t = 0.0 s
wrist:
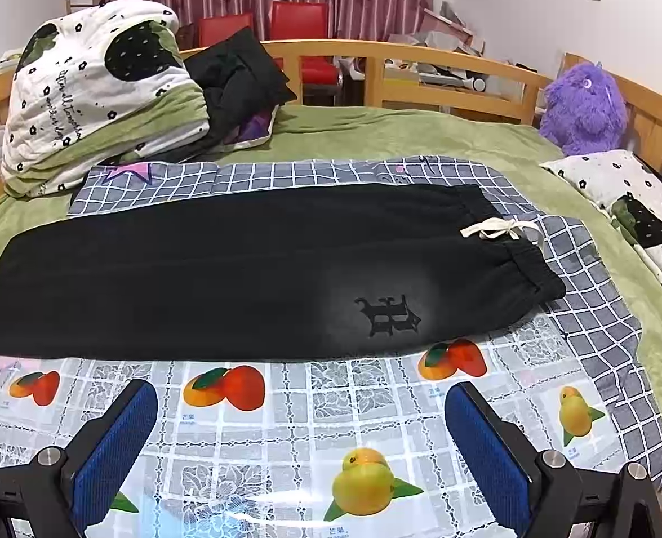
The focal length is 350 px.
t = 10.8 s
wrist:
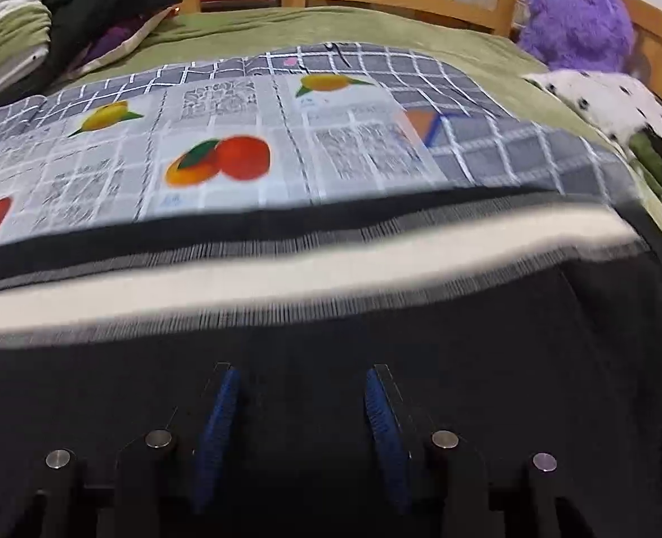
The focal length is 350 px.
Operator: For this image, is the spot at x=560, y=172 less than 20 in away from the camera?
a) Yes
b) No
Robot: a
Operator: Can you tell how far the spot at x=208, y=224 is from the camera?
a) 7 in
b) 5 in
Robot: a
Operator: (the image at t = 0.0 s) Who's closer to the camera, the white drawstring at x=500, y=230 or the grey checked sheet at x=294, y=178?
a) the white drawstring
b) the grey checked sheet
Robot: a
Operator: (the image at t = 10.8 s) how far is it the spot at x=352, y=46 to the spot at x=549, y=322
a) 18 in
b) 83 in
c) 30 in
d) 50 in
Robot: a
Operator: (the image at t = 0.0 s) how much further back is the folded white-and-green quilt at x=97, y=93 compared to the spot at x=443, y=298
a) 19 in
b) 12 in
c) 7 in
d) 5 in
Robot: c
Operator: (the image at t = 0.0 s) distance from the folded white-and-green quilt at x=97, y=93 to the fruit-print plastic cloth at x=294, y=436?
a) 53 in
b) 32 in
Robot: b
